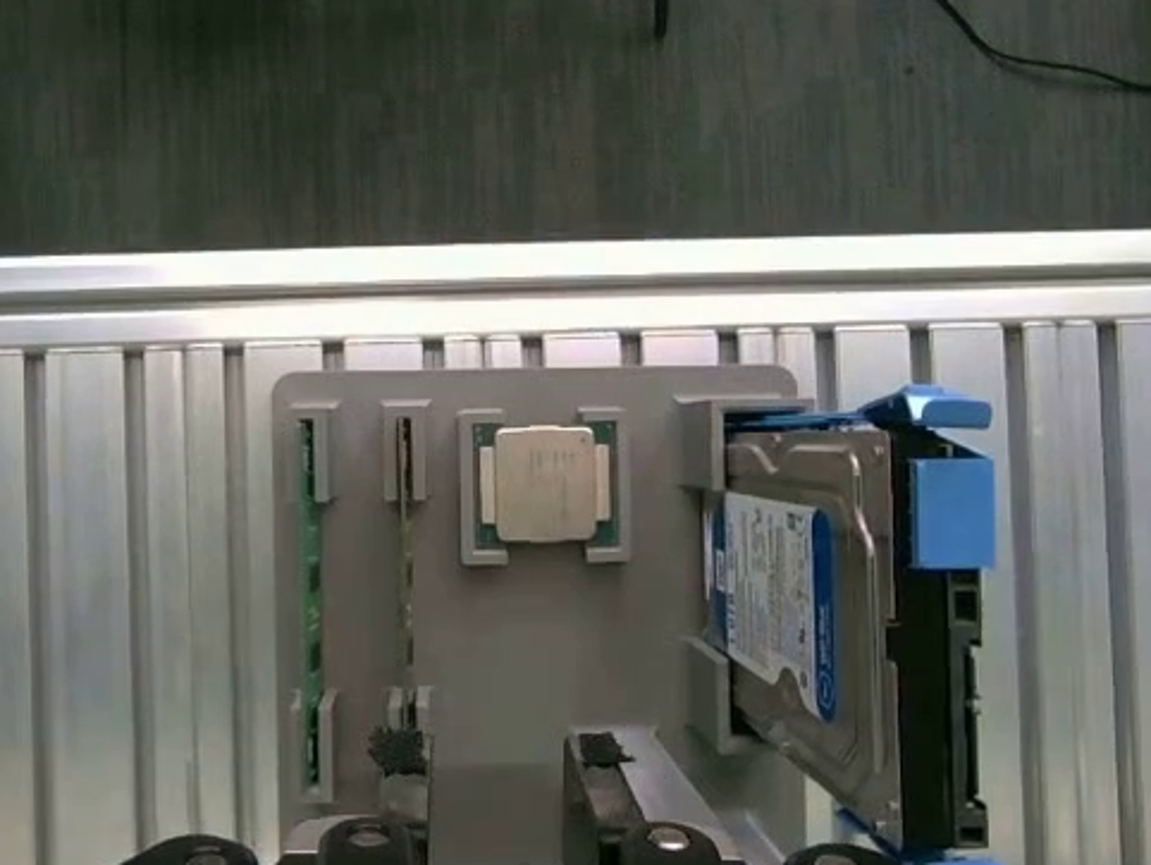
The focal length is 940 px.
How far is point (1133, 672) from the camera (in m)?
0.384
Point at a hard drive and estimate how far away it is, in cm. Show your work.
Position in the image: (848, 643)
Edge pixels: (838, 429), (850, 814)
Span in the image = sqrt((850 - 838)**2 + (814 - 429)**2) = 385 px
Real span ~ 10.1 cm
Distance = focal length * real span / span in the image = 940 * 10.1 / 385 = 24.7 cm
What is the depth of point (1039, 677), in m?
0.383
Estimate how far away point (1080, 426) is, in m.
0.387
